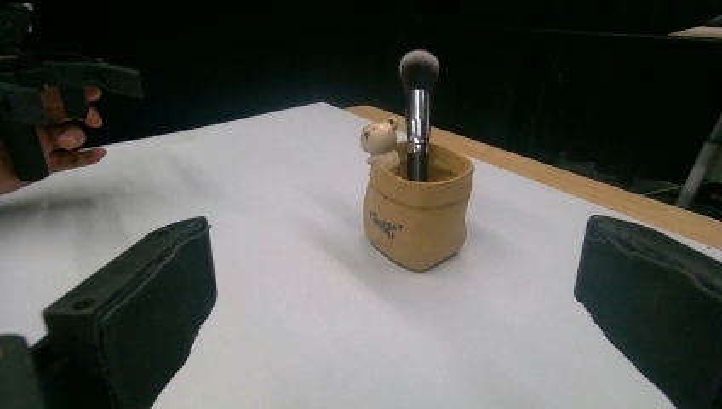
Q1. Need to know how much deeper the spot at pixel (554, 94) is than the tan pouch-shaped holder at (418, 212). Report lengths in centimetres. No need to be exact. Just the number.
A1. 121

Q2. Locate the makeup brush and estimate the distance from the camera (centimetres).
A2. (418, 70), 29 cm

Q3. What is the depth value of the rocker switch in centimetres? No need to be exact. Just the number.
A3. Not in the image

Q4. Tell me the distance between the camera and the spot at pixel (315, 89). Report lengths in centimetres. No need to be exact. Just the number.
A4. 99

